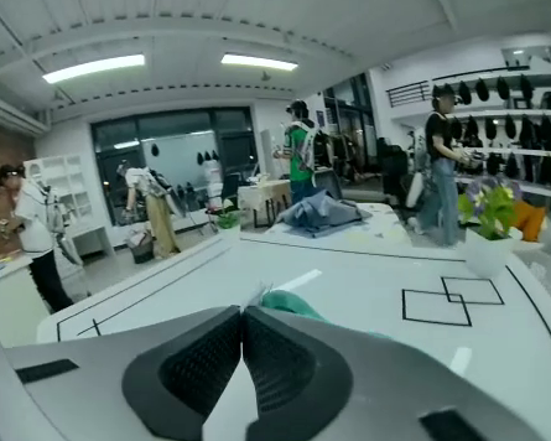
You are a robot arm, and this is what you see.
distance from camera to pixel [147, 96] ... 262cm
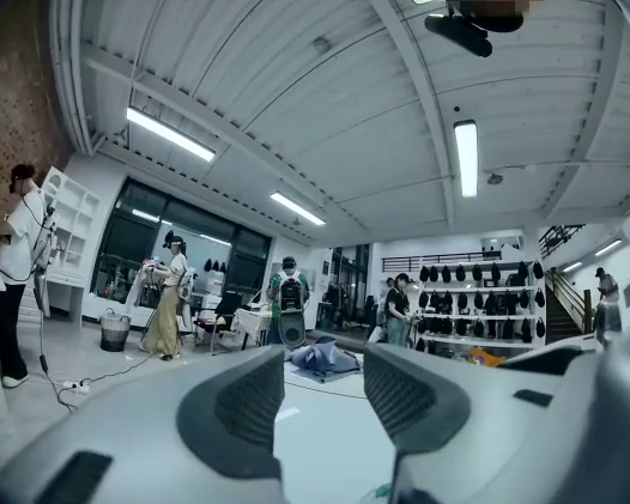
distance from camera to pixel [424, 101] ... 113cm
